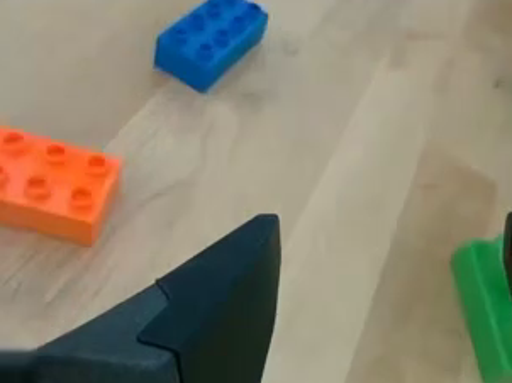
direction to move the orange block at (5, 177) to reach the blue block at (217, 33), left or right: right
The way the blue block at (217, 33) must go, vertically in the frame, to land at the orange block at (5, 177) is down.
